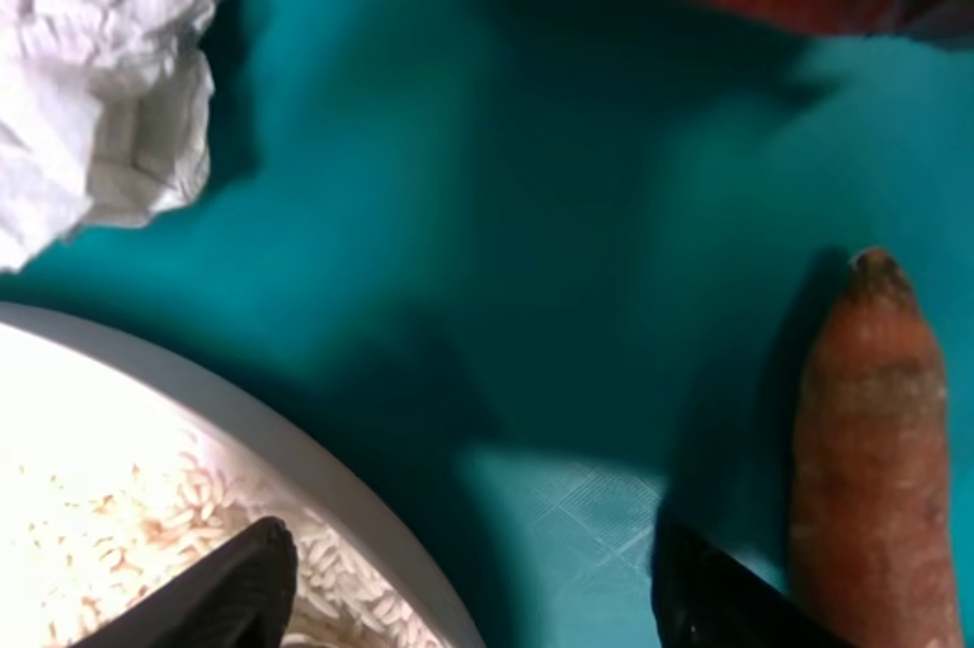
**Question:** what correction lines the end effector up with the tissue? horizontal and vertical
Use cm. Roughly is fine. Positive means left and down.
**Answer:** [4, -7]

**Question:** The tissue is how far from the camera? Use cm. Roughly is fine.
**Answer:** 6

